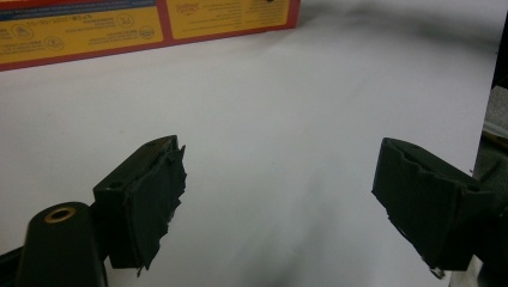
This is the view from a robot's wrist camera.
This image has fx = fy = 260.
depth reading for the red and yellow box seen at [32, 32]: 210 millimetres.
